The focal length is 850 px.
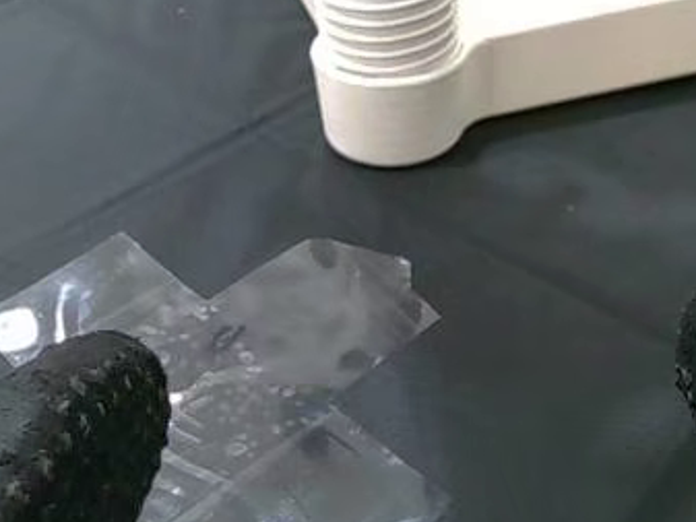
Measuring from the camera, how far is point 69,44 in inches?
14.43

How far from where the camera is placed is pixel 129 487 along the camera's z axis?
0.290 feet

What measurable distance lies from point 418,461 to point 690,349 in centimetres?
10.5

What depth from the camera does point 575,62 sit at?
0.954ft

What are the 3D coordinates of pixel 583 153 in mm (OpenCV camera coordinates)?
(79, -36, 281)

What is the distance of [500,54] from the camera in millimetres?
282

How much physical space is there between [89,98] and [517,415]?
0.712ft

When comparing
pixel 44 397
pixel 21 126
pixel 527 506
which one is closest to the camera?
pixel 44 397

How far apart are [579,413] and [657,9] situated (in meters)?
0.156

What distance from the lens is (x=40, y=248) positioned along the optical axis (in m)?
0.264

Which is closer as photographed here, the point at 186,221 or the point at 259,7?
the point at 186,221

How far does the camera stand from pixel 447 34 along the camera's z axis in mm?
260

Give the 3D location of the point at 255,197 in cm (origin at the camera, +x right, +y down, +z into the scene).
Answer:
(-3.0, -2.1, 27.5)

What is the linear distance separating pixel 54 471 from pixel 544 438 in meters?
0.145

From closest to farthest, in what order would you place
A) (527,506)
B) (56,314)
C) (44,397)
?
(44,397) < (527,506) < (56,314)

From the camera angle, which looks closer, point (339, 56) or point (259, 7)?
point (339, 56)

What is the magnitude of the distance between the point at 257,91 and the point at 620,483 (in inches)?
8.07

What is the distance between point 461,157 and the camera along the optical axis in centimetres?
28.5

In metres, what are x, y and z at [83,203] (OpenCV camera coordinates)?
(-0.087, -0.019, 0.280)

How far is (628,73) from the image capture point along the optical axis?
11.74 inches

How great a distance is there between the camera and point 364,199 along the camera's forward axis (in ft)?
0.883

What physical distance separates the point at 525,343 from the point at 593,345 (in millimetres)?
17

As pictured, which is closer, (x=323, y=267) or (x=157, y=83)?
(x=323, y=267)
